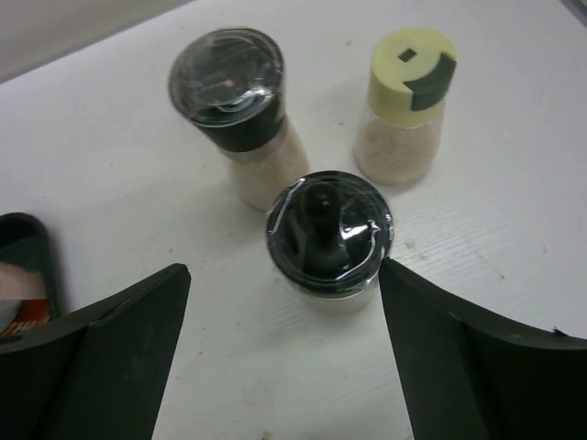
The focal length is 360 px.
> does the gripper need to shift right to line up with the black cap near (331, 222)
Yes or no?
Yes.
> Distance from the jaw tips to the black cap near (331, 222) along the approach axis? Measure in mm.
About 21 mm.
